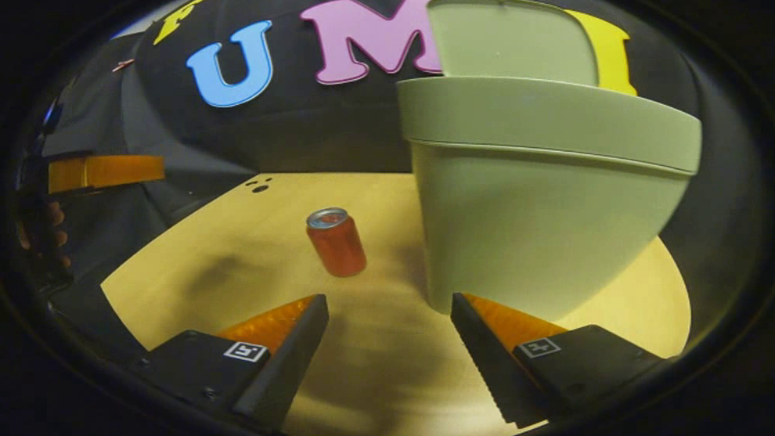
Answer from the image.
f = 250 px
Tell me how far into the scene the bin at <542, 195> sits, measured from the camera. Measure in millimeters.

132 millimeters.

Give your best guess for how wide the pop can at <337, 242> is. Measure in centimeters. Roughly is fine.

7 centimeters.

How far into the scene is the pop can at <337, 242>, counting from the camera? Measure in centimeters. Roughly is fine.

34 centimeters.

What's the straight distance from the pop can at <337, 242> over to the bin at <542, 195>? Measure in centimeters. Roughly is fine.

27 centimeters.

